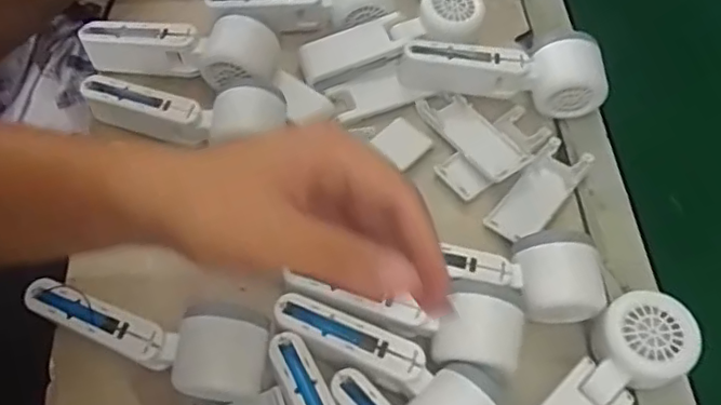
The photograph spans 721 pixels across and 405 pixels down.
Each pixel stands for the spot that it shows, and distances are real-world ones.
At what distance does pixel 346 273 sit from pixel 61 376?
0.280 m

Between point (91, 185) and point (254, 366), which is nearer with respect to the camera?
point (91, 185)

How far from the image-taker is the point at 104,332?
0.406 m

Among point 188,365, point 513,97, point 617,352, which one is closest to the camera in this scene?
point 188,365

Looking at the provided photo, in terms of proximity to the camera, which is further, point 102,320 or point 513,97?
point 513,97

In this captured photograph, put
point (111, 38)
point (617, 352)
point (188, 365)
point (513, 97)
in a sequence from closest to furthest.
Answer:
point (188, 365) < point (617, 352) < point (111, 38) < point (513, 97)

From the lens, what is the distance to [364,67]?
1.826 feet

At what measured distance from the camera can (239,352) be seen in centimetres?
40.1

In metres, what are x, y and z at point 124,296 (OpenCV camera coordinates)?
(-0.178, 0.071, 0.469)

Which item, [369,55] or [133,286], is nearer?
[133,286]

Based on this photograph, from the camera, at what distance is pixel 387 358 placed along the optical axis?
0.418 m

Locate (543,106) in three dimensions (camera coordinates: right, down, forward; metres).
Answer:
(0.155, -0.083, 0.552)

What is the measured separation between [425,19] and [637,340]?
0.302 meters

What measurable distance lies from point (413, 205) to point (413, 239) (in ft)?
0.054

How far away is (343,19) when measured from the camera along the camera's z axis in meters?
0.560

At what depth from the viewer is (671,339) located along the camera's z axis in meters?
0.432

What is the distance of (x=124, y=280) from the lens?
46.9cm

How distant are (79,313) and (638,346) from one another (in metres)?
0.367

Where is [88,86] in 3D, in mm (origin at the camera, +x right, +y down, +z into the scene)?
(-221, -94, 493)

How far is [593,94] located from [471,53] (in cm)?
10.4

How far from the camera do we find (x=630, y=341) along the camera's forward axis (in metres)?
0.435

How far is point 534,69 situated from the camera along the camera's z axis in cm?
54.0

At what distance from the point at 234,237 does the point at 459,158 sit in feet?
1.026
